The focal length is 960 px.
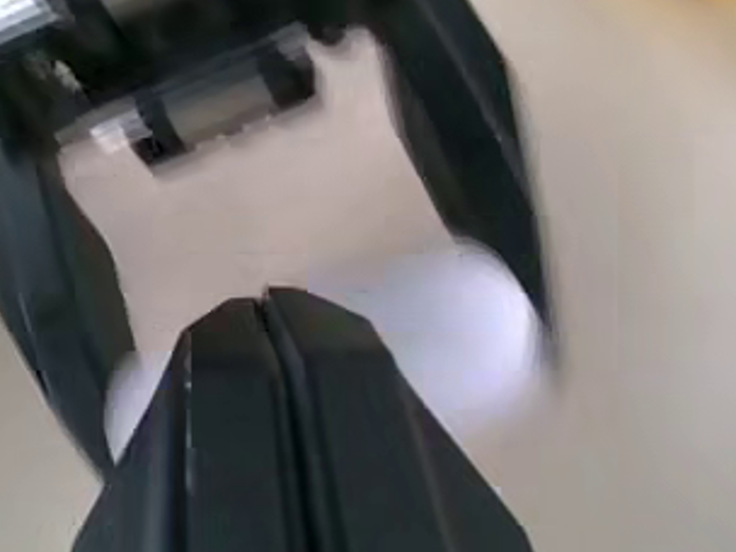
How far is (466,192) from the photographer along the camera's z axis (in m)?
0.14

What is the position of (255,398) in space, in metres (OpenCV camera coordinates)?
(-0.008, 0.009, 0.071)

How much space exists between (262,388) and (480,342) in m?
0.05

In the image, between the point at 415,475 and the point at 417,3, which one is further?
the point at 417,3

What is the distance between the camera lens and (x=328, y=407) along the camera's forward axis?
0.07 m

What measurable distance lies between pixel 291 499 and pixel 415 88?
9.3 centimetres

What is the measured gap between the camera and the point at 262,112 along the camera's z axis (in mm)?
165

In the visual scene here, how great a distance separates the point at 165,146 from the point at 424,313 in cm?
6.6

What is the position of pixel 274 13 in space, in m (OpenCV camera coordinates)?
(-0.015, -0.043, 0.155)

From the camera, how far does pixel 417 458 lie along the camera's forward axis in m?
0.07

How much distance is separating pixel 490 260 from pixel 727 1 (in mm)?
199

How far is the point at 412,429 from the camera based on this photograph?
0.07 m

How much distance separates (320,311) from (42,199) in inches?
2.38

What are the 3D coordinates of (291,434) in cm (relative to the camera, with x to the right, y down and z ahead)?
(-0.6, 1.2, 7.1)

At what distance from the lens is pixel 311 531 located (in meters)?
0.06

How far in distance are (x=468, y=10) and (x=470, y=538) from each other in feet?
0.32

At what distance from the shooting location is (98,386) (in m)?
0.12

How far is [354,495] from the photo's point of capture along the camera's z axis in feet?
0.21

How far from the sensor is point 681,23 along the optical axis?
0.29 metres

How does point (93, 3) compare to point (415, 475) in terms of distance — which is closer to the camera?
point (415, 475)
